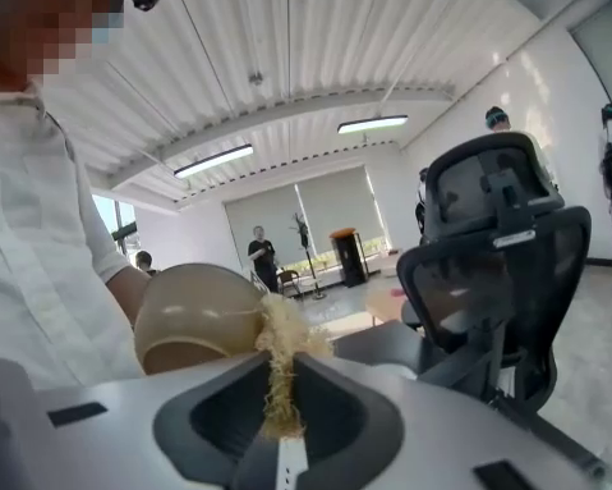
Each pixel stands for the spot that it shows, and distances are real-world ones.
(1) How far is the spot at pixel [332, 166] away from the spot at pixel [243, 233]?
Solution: approx. 239 centimeters
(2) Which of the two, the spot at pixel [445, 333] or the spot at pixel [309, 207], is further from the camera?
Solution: the spot at pixel [309, 207]
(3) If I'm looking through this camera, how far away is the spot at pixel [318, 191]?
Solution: approx. 408 centimeters
